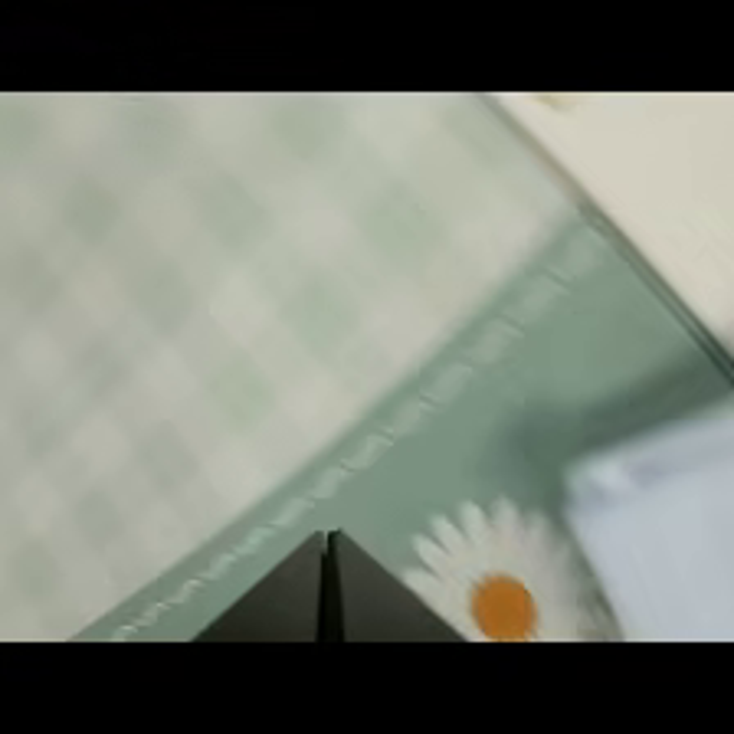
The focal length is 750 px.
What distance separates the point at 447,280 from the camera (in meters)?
0.463

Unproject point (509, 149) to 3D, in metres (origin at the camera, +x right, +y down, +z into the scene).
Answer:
(0.113, -0.153, 0.445)

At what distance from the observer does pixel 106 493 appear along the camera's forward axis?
1.836 ft

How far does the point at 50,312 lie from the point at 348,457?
0.249 meters

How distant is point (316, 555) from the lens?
177 mm

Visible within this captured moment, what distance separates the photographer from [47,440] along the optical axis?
0.574 m

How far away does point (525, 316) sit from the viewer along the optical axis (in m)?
0.449

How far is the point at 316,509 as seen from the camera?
502 mm

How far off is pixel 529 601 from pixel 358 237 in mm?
249

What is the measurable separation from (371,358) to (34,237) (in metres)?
0.267

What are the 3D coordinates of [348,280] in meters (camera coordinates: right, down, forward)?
(0.019, -0.082, 0.482)

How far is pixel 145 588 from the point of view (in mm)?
552

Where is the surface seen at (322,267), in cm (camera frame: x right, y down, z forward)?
(0.3, -9.1, 48.7)

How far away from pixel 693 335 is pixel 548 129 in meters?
0.144

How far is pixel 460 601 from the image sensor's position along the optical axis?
1.553 feet

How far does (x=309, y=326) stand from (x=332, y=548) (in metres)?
0.323

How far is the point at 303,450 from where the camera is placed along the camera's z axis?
0.504 metres

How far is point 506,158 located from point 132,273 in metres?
0.262
